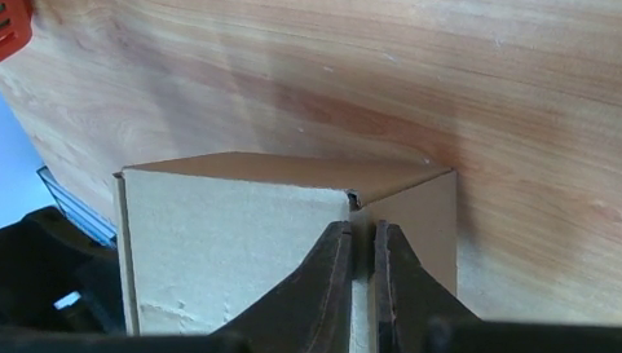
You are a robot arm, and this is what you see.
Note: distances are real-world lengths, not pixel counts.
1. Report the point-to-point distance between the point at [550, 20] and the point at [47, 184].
I get 79.5 cm.
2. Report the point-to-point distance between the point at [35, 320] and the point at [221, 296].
I get 15.7 cm.
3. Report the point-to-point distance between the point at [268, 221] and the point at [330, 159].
I get 7.6 cm.
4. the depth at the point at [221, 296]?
About 18.8 cm from the camera.
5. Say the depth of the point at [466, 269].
Depth: 21.7 cm.
